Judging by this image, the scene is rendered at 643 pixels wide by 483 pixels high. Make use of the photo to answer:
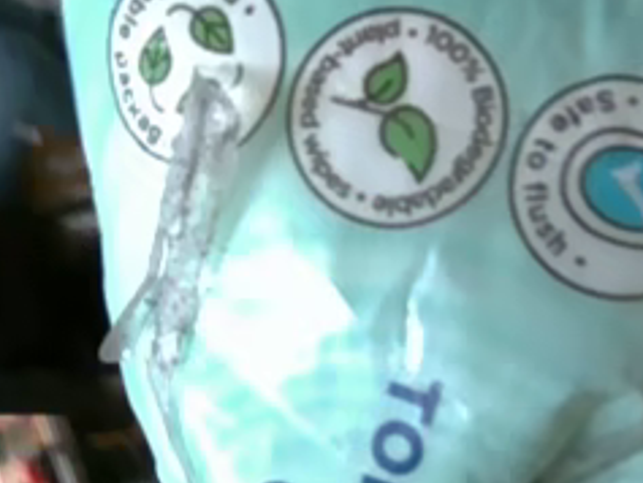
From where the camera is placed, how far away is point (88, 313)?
36.8 cm

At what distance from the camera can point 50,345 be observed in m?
0.361

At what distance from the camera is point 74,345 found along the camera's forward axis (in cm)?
36.8

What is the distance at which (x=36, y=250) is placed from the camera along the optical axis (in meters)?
0.356

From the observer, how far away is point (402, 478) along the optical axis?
2.82 inches
